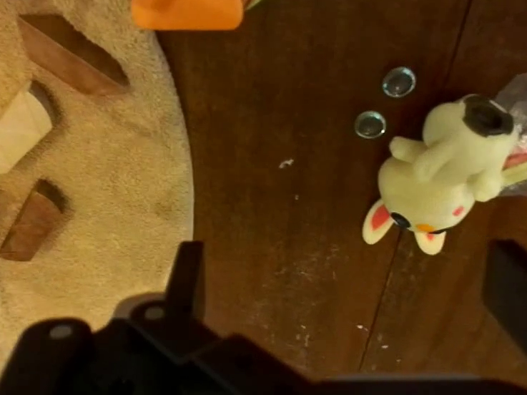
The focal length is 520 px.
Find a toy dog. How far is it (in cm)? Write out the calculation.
Position in the image: (441, 175)
Edges: (390, 158), (498, 194)
Size in the image = sqrt((498 - 390)**2 + (194 - 158)**2) = 114 px
Real size ~ 6.4 cm
Distance from the camera = focal length * real size / size in the image = 520 * 6.4 / 114 = 29.2 cm
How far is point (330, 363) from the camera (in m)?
0.502
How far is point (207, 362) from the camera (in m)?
0.092
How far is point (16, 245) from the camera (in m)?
0.368
